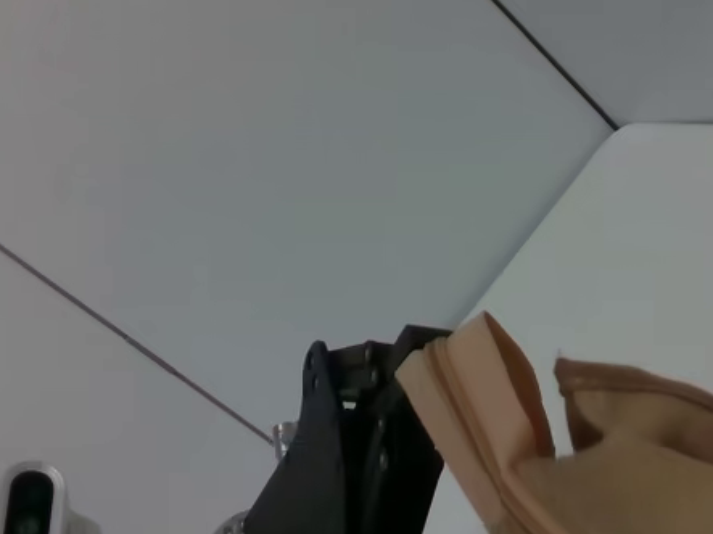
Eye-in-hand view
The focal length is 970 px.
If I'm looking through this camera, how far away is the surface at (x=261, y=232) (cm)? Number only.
79.1
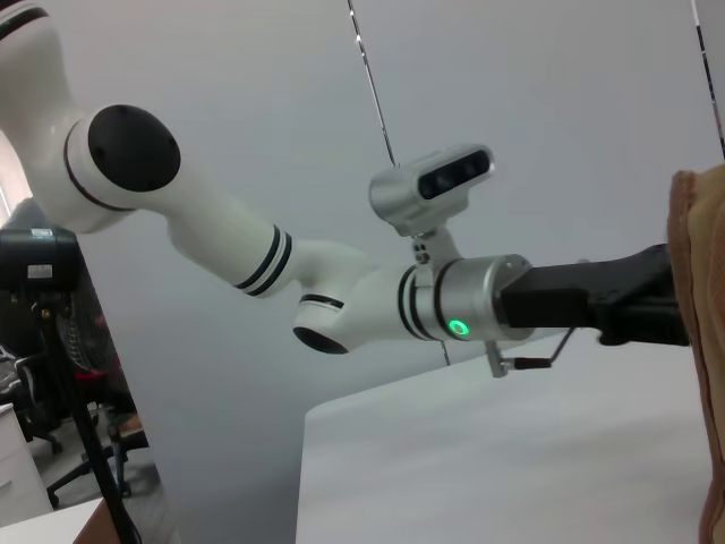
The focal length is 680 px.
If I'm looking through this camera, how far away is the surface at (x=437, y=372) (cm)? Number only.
84.6
